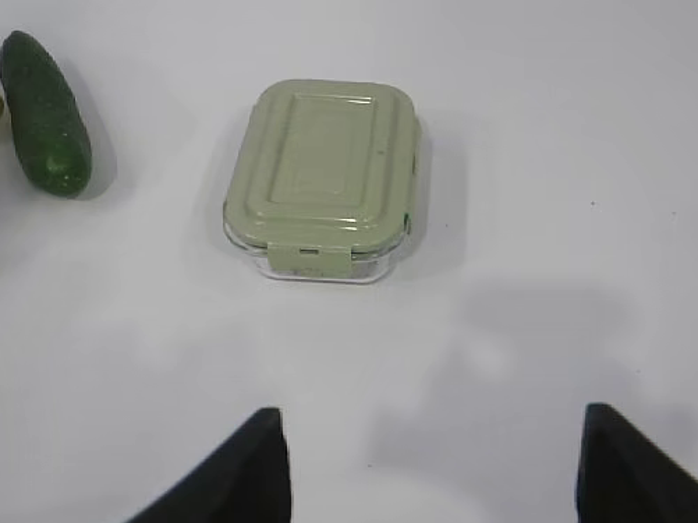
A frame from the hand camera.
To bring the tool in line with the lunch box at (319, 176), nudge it left.
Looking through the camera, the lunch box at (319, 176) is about 15.4 inches away.
